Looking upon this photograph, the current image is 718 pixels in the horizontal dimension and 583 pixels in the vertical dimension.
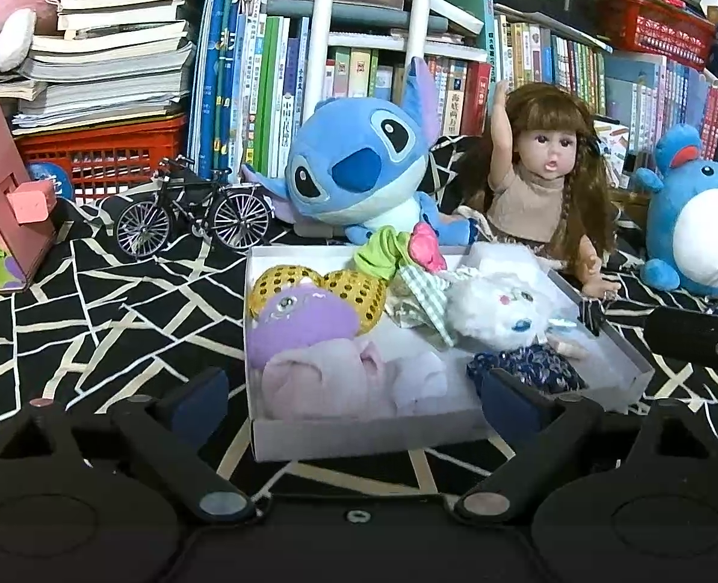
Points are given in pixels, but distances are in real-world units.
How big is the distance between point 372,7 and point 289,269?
33.3cm

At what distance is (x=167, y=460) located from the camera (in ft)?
0.225

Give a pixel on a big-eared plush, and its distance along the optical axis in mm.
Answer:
(355, 175), 407 mm

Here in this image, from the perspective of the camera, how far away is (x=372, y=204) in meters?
0.431

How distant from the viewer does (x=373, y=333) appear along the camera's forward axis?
37.4cm

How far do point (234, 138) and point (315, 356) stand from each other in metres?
0.334

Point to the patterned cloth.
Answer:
(60, 319)

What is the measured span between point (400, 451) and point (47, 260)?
1.386 ft

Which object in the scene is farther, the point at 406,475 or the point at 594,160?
the point at 594,160

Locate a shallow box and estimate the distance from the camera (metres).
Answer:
(361, 443), 0.252 metres

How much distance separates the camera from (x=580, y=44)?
1.773 ft

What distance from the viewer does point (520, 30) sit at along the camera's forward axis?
0.522m

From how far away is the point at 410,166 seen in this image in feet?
1.405

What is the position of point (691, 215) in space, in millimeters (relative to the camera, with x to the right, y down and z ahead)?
(429, -91, 457)

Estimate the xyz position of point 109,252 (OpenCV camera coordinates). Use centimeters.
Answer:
(-27.8, -4.0, 44.5)

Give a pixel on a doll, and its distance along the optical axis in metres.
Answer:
(535, 175), 0.468 metres

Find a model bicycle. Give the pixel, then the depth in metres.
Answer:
(192, 214), 0.471 metres

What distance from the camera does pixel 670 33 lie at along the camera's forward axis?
517 millimetres

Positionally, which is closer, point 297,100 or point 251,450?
point 251,450

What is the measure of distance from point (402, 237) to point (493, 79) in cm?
31.4

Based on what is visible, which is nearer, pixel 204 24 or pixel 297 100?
pixel 204 24

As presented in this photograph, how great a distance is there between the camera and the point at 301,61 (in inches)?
18.37
